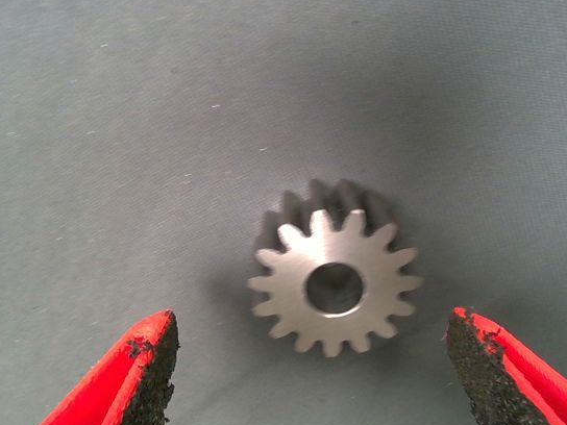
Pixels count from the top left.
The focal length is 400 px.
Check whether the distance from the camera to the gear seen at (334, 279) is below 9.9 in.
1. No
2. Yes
2
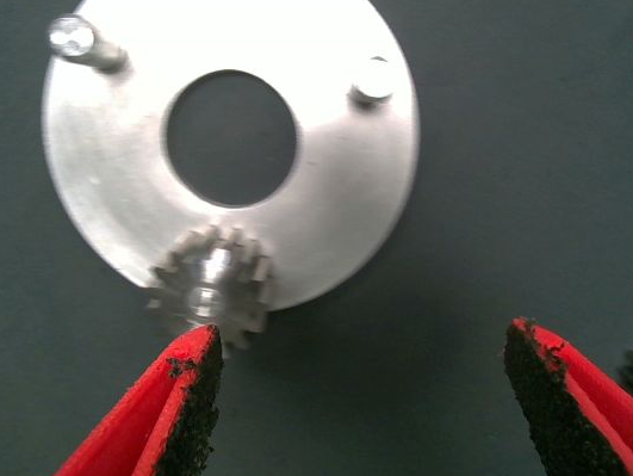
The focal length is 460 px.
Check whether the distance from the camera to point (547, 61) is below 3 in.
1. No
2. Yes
1
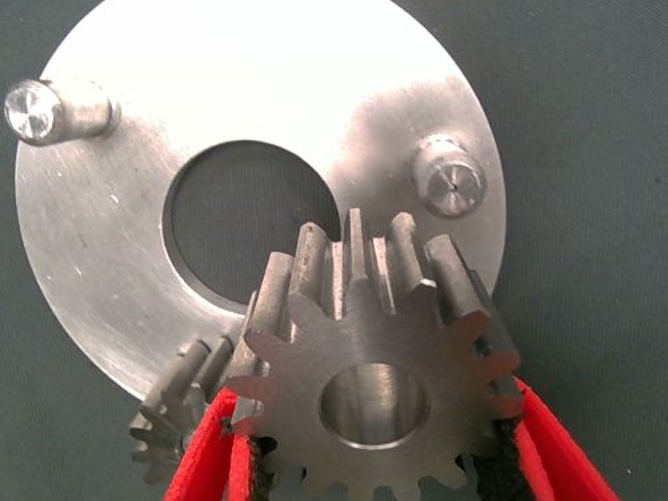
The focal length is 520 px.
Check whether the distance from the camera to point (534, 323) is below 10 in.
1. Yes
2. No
1
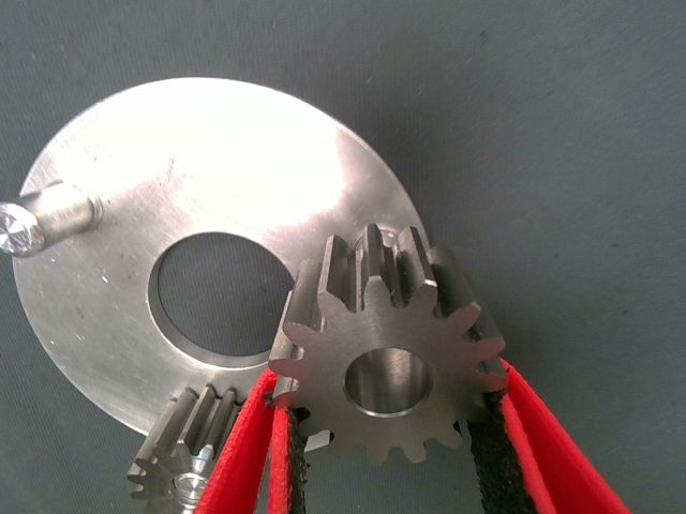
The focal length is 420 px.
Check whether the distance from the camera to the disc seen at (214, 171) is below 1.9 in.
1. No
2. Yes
1
